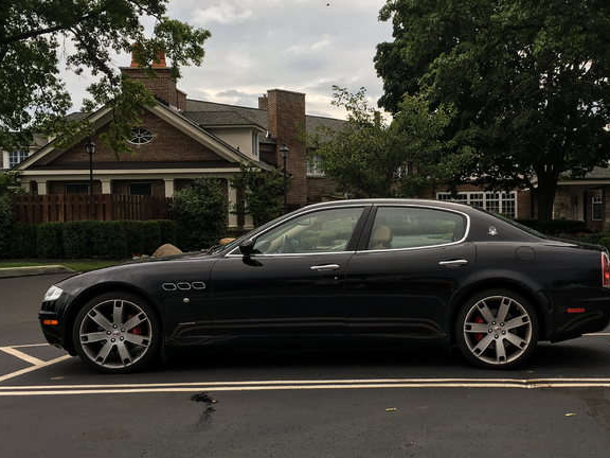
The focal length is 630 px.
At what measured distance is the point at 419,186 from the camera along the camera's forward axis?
2413cm

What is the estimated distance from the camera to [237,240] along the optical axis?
5914mm

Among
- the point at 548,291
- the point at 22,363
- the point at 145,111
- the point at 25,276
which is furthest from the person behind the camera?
the point at 145,111

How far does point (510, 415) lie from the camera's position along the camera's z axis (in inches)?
169

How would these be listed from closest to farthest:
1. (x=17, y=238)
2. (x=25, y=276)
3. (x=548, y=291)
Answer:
1. (x=548, y=291)
2. (x=25, y=276)
3. (x=17, y=238)

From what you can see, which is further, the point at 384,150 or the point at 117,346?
the point at 384,150

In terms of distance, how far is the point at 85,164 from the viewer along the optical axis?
1284 inches

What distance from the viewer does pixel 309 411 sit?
448 cm

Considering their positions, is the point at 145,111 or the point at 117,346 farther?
the point at 145,111

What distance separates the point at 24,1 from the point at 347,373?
751 inches

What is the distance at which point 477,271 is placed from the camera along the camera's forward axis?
5432 mm

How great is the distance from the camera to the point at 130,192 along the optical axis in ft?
108

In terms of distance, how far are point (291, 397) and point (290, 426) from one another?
71 cm

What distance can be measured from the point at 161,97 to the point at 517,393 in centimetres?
3288

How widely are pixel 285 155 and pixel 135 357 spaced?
2315 cm

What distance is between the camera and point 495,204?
4673cm

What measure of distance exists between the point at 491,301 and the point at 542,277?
48cm

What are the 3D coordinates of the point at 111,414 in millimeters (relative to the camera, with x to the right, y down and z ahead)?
(-1394, 1333, 4548)

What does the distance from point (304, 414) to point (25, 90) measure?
2507 centimetres

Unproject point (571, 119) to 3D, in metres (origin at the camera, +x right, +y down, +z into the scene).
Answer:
(12.12, -4.99, 28.33)

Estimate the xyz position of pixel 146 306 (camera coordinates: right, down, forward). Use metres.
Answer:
(-1.41, 0.70, 5.63)

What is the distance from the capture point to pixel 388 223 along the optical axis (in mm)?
5765

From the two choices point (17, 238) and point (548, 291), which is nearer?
point (548, 291)
